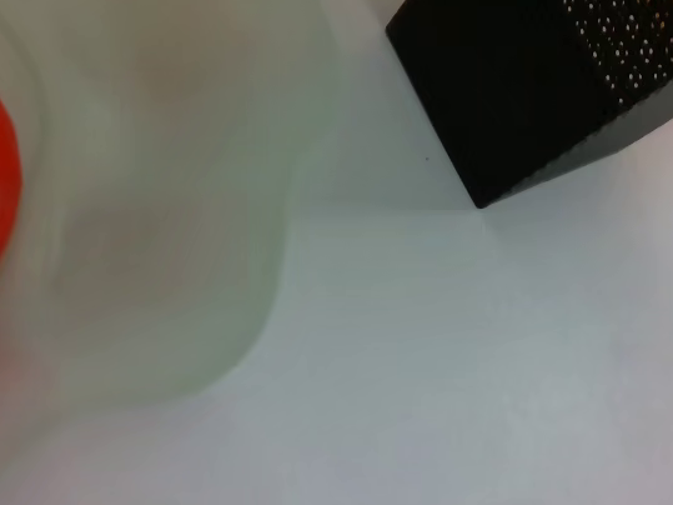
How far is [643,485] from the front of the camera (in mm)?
243

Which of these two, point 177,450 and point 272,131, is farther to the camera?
point 272,131

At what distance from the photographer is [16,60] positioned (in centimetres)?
21.2

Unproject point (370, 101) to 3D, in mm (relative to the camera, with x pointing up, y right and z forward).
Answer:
(50, 11, 254)

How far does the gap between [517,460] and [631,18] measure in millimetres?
127

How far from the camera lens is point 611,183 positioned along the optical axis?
282 millimetres

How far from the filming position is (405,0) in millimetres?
254

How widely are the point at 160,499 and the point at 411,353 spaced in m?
0.084

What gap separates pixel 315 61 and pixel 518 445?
0.137 meters

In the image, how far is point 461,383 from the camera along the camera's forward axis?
0.232m

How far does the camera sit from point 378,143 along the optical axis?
0.821ft

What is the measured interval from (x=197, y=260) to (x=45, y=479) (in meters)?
0.069

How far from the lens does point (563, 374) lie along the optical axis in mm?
246

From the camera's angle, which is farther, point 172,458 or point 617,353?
point 617,353

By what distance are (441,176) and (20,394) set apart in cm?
14.5

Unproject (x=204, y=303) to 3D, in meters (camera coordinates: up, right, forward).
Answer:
(-0.014, -0.037, 0.210)

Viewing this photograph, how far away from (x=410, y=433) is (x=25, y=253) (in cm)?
11.7

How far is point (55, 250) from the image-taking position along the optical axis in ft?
0.652

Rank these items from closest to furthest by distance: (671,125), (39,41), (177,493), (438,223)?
(177,493), (39,41), (438,223), (671,125)

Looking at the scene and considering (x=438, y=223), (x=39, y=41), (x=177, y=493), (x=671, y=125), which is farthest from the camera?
(x=671, y=125)

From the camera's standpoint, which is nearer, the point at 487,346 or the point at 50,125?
the point at 50,125

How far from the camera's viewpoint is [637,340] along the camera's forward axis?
262 millimetres

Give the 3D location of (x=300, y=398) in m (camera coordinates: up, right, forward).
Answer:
(-0.041, -0.010, 0.212)
